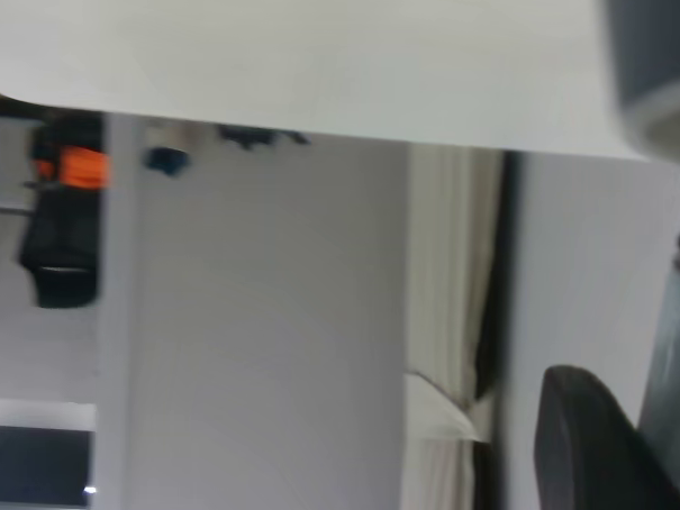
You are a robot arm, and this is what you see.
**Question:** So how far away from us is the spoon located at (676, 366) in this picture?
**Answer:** around 0.4 ft

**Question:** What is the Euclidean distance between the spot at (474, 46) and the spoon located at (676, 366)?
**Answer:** around 0.9 ft

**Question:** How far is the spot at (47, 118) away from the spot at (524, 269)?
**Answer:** around 9.1 ft

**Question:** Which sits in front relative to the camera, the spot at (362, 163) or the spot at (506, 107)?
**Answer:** the spot at (506, 107)

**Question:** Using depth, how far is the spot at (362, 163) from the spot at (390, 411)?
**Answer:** around 1.7 ft

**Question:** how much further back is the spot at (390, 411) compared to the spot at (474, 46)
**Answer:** around 3.4 ft

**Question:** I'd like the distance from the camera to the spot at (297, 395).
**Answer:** around 4.6 ft

